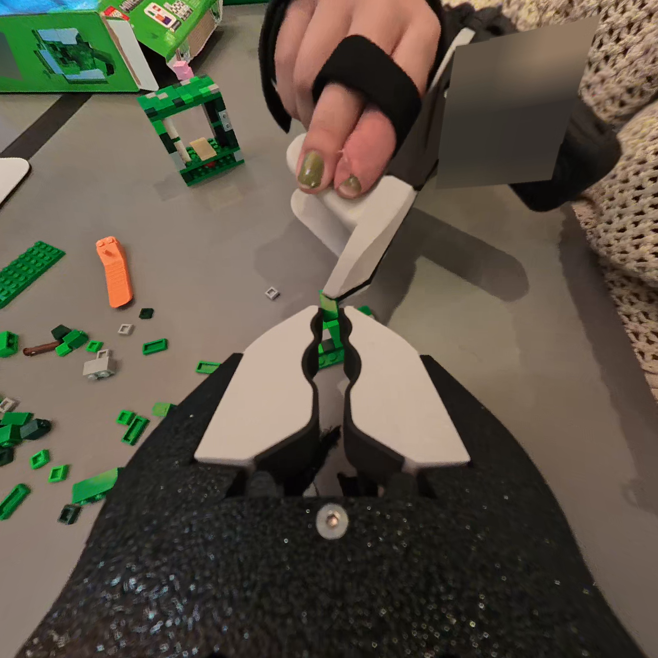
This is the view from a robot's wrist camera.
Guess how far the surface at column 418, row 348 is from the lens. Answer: 18.5 cm.
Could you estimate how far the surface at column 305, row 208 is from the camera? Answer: 15.4 cm.
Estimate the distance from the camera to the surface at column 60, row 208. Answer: 27.6 cm.
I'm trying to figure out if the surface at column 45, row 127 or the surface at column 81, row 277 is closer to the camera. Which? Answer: The surface at column 81, row 277.
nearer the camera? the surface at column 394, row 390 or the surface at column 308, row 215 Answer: The surface at column 394, row 390.
